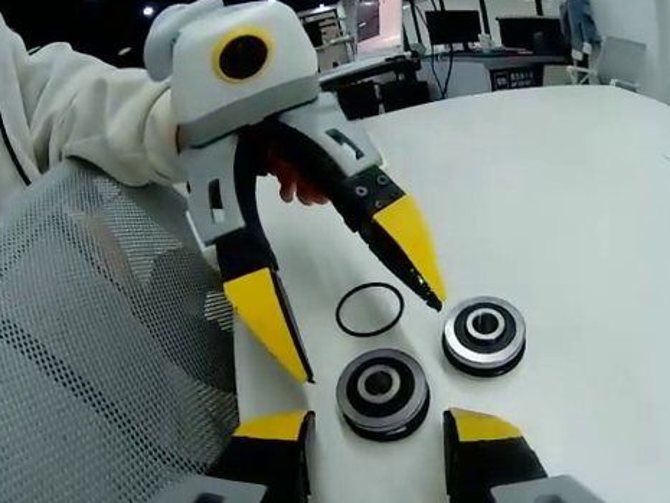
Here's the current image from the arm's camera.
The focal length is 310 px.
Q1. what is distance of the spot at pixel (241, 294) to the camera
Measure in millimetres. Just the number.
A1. 117

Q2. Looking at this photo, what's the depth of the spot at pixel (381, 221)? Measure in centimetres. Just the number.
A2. 12.5

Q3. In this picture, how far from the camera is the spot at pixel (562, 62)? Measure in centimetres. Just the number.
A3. 148.9

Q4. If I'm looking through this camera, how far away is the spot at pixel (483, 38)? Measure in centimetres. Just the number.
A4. 173.7

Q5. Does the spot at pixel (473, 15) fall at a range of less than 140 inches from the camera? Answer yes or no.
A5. yes

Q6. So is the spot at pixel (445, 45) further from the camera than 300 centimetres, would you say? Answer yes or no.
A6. no

